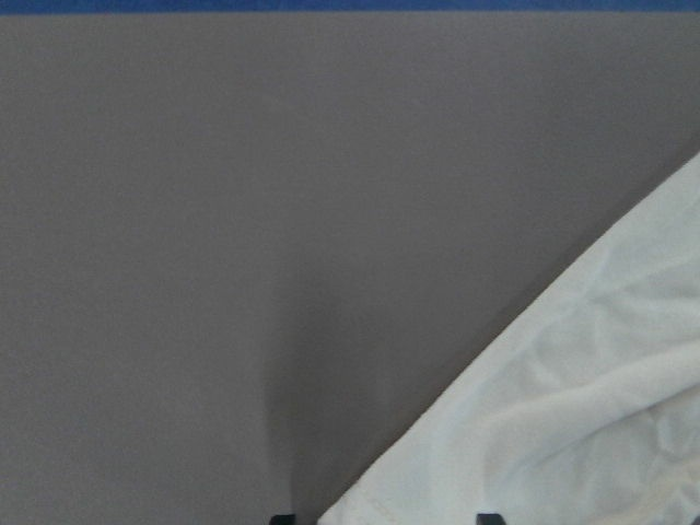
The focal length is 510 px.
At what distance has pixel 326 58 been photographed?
0.508 ft

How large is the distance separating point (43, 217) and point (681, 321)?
0.680 feet

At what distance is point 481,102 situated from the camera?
0.542 ft

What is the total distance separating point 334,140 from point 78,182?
7.4 centimetres

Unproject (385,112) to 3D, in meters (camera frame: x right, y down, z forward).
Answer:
(0.011, -0.048, 0.159)

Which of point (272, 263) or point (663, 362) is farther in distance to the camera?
point (663, 362)

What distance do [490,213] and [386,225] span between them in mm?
35

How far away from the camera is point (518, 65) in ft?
0.549

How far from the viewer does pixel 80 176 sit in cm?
14.2

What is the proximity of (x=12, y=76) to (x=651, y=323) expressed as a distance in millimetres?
212

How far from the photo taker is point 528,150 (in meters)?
0.169

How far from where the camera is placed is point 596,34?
0.173 meters

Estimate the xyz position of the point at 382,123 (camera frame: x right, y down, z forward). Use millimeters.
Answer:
(10, -44, 159)

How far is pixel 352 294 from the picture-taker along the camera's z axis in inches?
6.23

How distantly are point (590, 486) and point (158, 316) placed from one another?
0.498ft

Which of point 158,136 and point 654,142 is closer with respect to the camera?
point 158,136

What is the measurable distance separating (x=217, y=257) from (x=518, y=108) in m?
0.108

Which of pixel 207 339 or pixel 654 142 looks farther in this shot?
pixel 654 142

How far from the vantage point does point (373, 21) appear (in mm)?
158

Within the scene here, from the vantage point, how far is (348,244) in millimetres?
158

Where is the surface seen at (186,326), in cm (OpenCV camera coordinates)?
(-4.8, 1.8, 14.9)
